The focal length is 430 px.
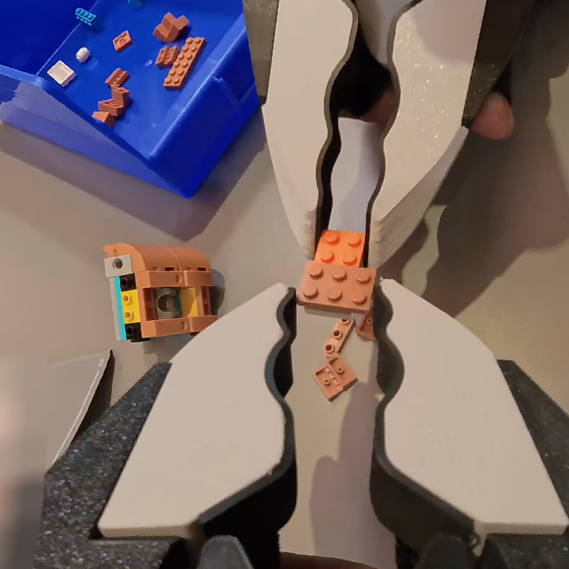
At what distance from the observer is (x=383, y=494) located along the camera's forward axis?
0.070 metres

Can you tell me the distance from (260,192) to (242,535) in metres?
0.229

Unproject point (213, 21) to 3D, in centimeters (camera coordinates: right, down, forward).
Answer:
(-5.3, -20.9, 37.4)

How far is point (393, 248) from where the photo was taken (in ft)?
0.496

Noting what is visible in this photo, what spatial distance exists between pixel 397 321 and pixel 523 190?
0.146 metres

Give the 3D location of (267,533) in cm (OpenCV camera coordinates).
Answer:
(-0.3, 4.3, 7.2)

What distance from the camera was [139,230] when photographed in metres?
0.306

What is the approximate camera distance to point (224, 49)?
0.260 metres

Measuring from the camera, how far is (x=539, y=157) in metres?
0.208

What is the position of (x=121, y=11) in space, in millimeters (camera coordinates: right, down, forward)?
(-145, -248, 442)

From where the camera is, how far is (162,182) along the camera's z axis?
0.907ft

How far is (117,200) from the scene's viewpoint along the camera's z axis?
32.8 centimetres

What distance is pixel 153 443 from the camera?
0.077 metres

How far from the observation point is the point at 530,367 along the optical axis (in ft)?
0.549
